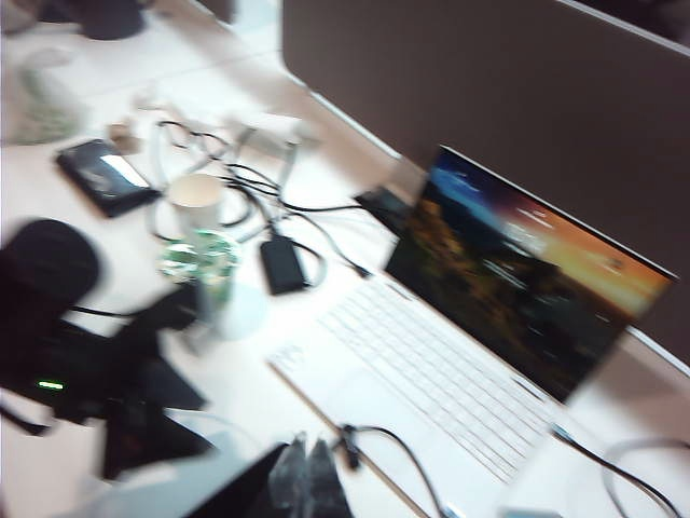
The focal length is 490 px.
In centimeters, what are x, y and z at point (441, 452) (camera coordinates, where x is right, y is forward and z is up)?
(9.7, 53.3, -21.1)

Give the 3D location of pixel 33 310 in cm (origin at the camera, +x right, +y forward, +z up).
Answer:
(-19.0, 29.4, -3.2)

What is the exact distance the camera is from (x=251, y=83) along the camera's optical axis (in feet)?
3.433

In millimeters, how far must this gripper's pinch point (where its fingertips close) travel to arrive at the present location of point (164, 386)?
315

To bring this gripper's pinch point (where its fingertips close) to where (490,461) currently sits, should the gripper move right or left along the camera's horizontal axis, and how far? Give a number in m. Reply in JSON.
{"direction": "right", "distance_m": 0.158}

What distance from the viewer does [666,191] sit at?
1.835 ft

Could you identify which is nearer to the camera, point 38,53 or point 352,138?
point 38,53

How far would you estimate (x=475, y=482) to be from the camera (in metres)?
0.514

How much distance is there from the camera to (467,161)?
0.599 metres

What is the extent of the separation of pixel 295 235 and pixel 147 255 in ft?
0.695

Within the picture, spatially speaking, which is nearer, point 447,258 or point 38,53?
point 447,258

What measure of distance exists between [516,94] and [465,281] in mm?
259

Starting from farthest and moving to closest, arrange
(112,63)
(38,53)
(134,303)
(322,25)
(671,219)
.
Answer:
1. (112,63)
2. (322,25)
3. (38,53)
4. (134,303)
5. (671,219)

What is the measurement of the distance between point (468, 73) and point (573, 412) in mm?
469

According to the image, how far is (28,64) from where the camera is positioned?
2.548ft

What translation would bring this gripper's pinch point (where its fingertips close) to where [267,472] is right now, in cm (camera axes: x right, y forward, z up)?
(-7.5, 40.0, -17.9)

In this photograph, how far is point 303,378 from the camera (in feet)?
1.892

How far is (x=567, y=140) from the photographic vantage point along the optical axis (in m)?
0.626

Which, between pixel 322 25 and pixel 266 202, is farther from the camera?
pixel 322 25

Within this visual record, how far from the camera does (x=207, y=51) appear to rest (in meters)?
1.129

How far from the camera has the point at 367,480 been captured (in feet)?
1.680

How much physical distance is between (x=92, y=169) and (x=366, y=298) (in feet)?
1.577

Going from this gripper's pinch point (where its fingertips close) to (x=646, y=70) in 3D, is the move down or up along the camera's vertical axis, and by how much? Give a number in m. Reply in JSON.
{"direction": "up", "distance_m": 0.237}

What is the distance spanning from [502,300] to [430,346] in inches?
4.20

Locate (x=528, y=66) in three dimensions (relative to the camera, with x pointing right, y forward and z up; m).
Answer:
(0.224, 0.623, 0.241)

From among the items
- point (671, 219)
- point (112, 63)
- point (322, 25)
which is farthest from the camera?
point (112, 63)

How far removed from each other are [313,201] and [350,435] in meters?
0.402
